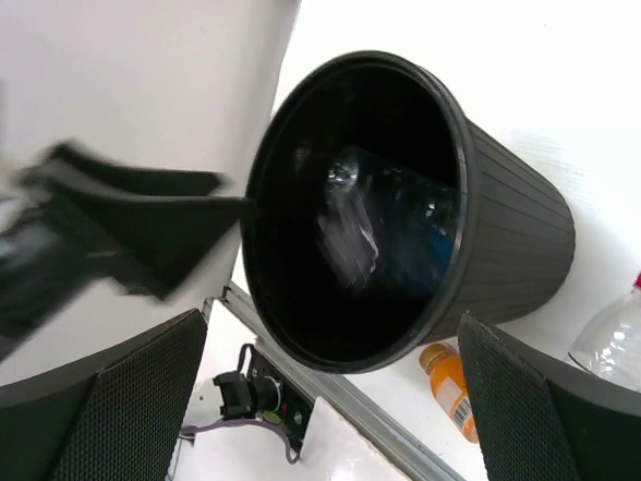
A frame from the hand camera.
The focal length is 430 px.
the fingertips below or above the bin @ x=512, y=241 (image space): below
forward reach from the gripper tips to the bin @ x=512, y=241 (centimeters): 12
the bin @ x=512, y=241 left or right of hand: right
